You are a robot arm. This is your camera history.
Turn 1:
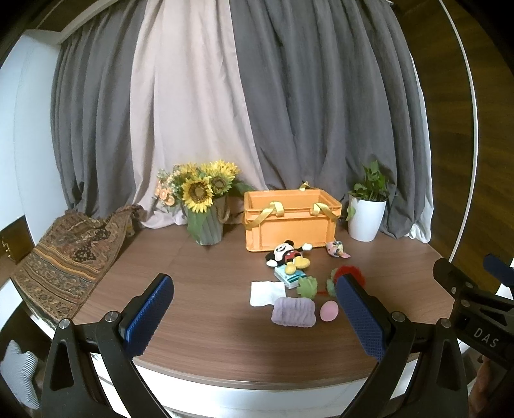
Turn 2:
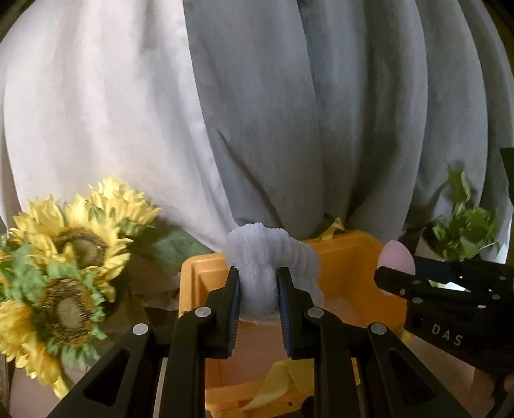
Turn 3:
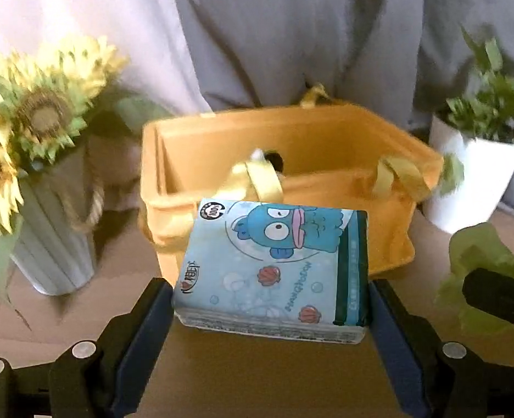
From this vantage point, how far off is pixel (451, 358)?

Looks like 7.0 centimetres.

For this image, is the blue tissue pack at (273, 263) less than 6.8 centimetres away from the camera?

no

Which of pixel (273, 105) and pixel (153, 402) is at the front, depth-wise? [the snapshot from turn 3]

Pixel (153, 402) is in front.

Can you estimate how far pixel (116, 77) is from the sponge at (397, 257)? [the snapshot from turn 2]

Around 34.7 centimetres.

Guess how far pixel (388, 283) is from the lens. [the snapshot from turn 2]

Depth: 12.7 centimetres.

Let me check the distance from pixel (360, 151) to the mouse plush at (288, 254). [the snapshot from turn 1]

I'd say 48.9 centimetres.

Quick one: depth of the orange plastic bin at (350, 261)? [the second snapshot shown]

32.0 centimetres.

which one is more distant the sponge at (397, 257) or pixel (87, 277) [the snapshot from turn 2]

Probably the sponge at (397, 257).

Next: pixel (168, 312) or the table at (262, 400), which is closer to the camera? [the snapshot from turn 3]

Pixel (168, 312) is closer.

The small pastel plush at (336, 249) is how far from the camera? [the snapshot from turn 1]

Somewhere near 53.8 centimetres.

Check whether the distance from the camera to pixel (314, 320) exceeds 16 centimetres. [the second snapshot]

no

